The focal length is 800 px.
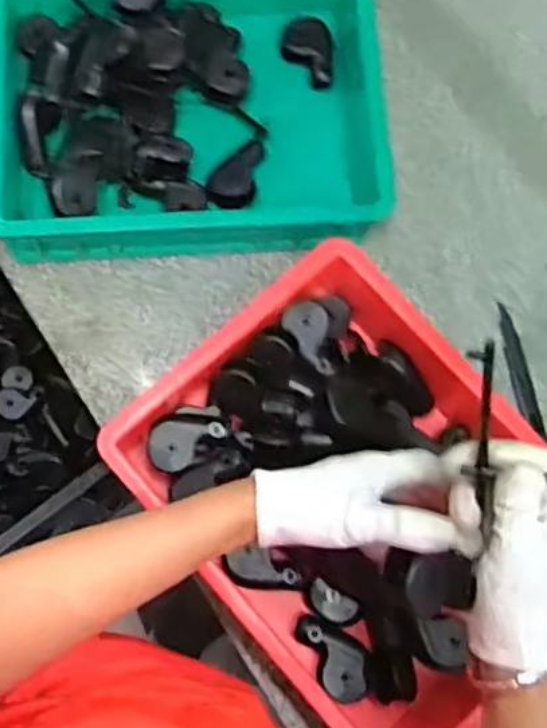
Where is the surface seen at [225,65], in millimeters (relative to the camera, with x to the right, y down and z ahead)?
(-47, -271, 732)

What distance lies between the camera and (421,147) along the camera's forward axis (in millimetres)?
785

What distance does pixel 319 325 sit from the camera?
2.234ft

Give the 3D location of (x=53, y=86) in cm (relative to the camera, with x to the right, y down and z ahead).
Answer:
(-19.6, -24.6, 69.0)

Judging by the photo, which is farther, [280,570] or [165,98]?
[165,98]

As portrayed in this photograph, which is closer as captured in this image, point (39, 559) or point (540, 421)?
point (39, 559)

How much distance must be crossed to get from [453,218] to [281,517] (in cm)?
38.9

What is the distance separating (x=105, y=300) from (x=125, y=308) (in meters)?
0.020

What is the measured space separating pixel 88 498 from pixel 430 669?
1.238 feet

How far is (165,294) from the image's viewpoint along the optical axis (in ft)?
2.376

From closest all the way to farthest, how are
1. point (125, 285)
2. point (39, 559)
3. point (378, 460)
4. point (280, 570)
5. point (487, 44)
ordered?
point (39, 559) → point (378, 460) → point (280, 570) → point (125, 285) → point (487, 44)

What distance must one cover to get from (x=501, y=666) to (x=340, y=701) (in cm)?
21.4

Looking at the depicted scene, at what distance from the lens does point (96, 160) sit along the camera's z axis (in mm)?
704

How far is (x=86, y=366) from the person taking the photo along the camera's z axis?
69.3 cm

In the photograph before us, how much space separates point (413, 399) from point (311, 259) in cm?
15.0

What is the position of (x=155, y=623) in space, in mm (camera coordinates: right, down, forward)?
(-188, 408, 1243)

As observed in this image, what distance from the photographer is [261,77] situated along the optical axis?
78.6 centimetres

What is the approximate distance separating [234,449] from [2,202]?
11.18 inches

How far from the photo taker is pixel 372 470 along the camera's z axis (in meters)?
0.515

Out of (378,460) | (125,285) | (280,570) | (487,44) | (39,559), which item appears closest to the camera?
(39,559)

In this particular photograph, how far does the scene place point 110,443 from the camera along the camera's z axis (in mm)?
598

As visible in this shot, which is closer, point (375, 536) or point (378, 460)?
point (375, 536)

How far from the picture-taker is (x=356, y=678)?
0.640 meters
